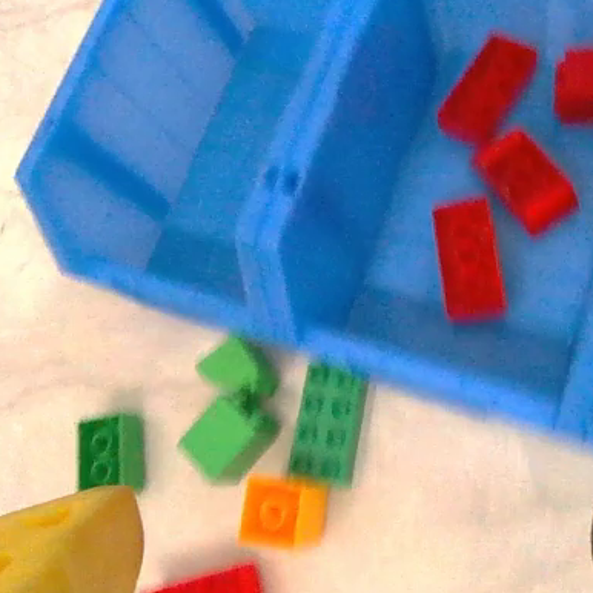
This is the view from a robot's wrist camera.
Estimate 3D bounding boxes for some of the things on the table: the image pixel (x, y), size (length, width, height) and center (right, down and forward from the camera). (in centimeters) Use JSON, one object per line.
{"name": "green toy brick", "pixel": [234, 432], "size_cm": [4.5, 3.6, 3.2], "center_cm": [-3.3, 8.0, 34.9]}
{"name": "green toy brick", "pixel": [237, 366], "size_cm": [4.0, 2.9, 3.1], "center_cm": [-2.9, 4.4, 36.0]}

